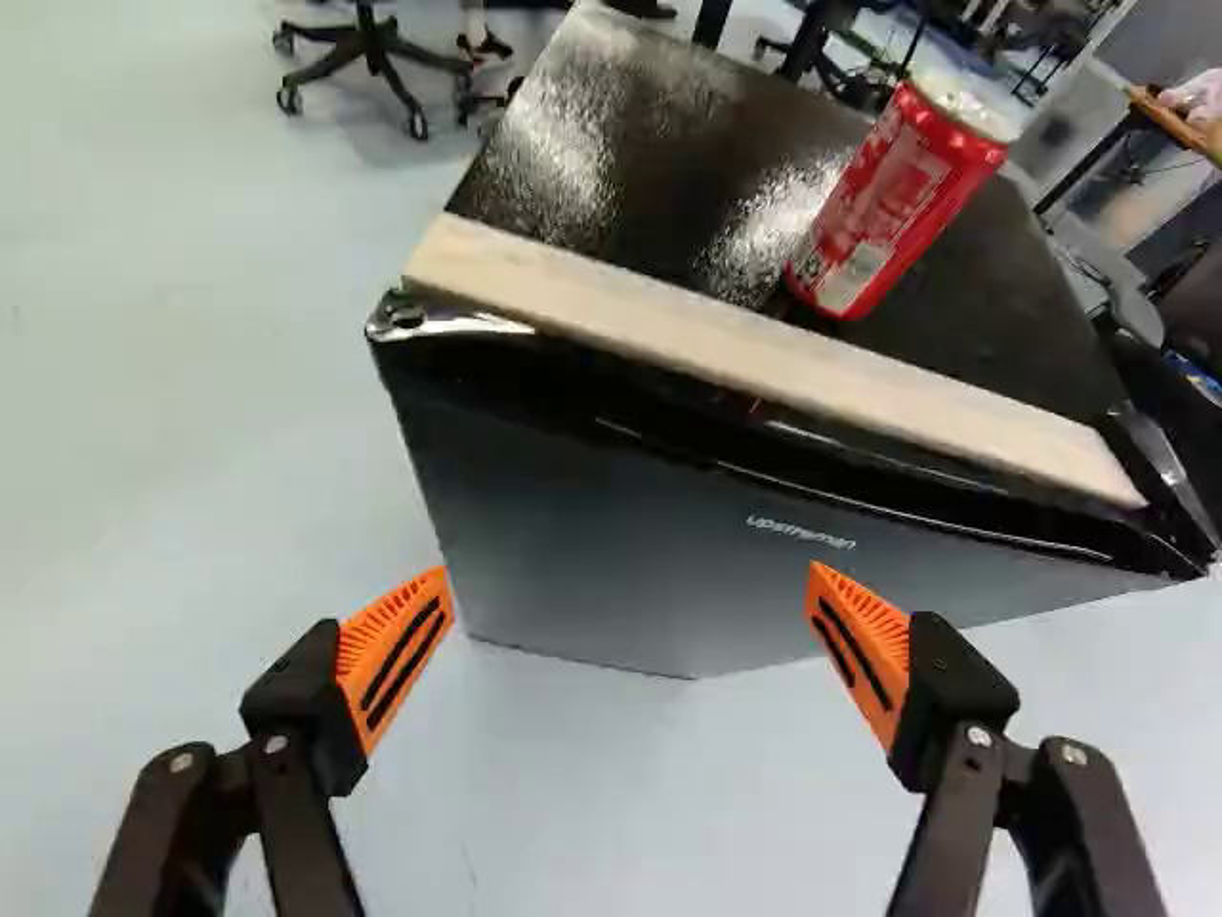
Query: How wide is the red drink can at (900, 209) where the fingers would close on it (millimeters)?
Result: ~57 millimeters
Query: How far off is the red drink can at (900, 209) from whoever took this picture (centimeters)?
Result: ~21.5 centimeters
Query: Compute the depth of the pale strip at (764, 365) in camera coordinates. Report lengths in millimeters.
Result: ~234 millimeters
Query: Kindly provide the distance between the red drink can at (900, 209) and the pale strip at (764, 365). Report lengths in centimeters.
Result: ~9.4 centimeters
